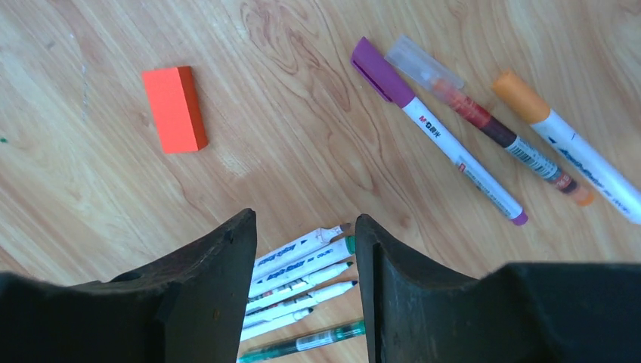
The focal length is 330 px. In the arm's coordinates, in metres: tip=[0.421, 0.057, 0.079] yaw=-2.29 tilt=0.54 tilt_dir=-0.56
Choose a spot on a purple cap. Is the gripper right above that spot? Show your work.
Purple cap: pixel (370, 63)
Going straight down, the gripper lands at: (318, 175)
Error right in the picture ~ 0.029 m
Error up in the picture ~ 0.067 m
Picture right, in the arm's axes = (cos(yaw), sin(yaw)) = (cos(-2.29), sin(-2.29)) = (-0.659, -0.752)
Picture up, in the arm's axes = (-sin(yaw), cos(yaw)) = (0.752, -0.659)
Move = error right * picture right + error up * picture up = 0.029 * (-0.659, -0.752) + 0.067 * (0.752, -0.659) = (0.031, -0.066) m
Goal = tip + move = (0.421, 0.057) + (0.031, -0.066) = (0.452, -0.009) m
Distance to move = sqrt(0.031**2 + (-0.066)**2) = 0.073 m
Lined up (within 0.02 m)? 0.073 >= 0.02, so no
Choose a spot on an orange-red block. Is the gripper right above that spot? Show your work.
Orange-red block: pixel (172, 97)
Going straight down, the gripper lands at: (318, 175)
Error right in the picture ~ -0.084 m
Error up in the picture ~ 0.049 m
Picture right, in the arm's axes = (cos(yaw), sin(yaw)) = (cos(-2.29), sin(-2.29)) = (-0.659, -0.752)
Picture up, in the arm's axes = (-sin(yaw), cos(yaw)) = (0.752, -0.659)
Move = error right * picture right + error up * picture up = -0.084 * (-0.659, -0.752) + 0.049 * (0.752, -0.659) = (0.092, 0.031) m
Goal = tip + move = (0.421, 0.057) + (0.092, 0.031) = (0.513, 0.088) m
Distance to move = sqrt(0.092**2 + 0.031**2) = 0.097 m
Lined up (within 0.02 m)? 0.097 >= 0.02, so no
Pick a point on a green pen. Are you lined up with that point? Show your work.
Green pen: pixel (299, 344)
Going straight down, the gripper lands at: (318, 175)
Error right in the picture ~ -0.015 m
Error up in the picture ~ -0.138 m
Picture right, in the arm's axes = (cos(yaw), sin(yaw)) = (cos(-2.29), sin(-2.29)) = (-0.659, -0.752)
Picture up, in the arm's axes = (-sin(yaw), cos(yaw)) = (0.752, -0.659)
Move = error right * picture right + error up * picture up = -0.015 * (-0.659, -0.752) + (-0.138) * (0.752, -0.659) = (-0.094, 0.102) m
Goal = tip + move = (0.421, 0.057) + (-0.094, 0.102) = (0.327, 0.159) m
Distance to move = sqrt((-0.094)**2 + 0.102**2) = 0.139 m
Lined up (within 0.02 m)? 0.139 >= 0.02, so no
